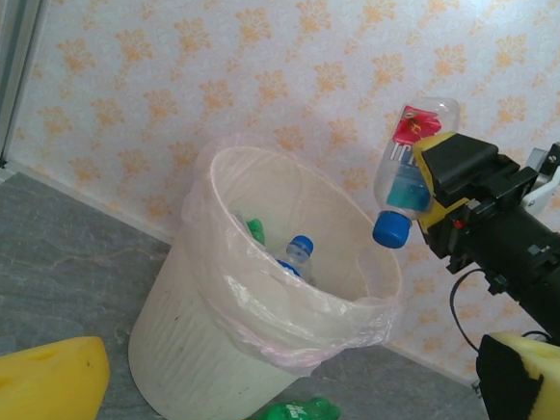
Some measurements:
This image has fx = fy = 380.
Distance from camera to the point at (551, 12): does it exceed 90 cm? No
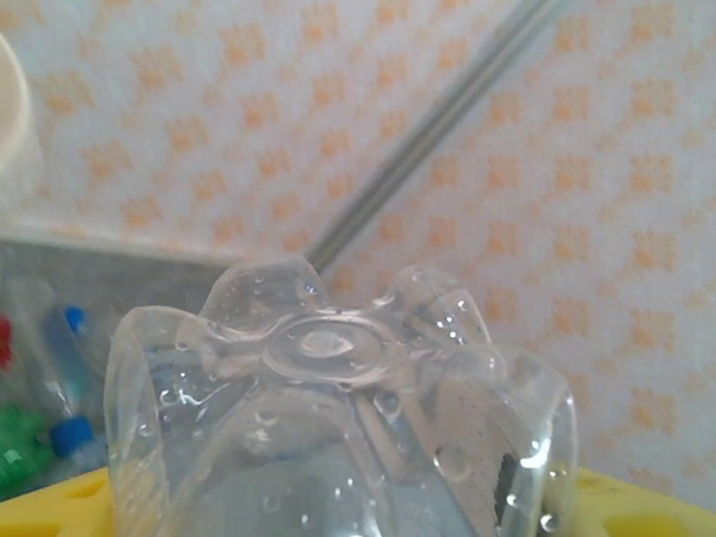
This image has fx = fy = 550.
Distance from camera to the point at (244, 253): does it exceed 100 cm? No
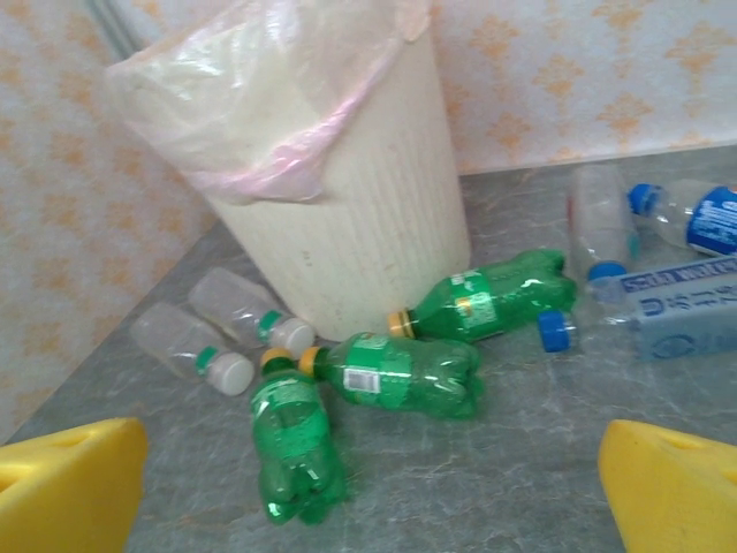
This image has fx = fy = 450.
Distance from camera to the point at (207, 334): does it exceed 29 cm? Yes
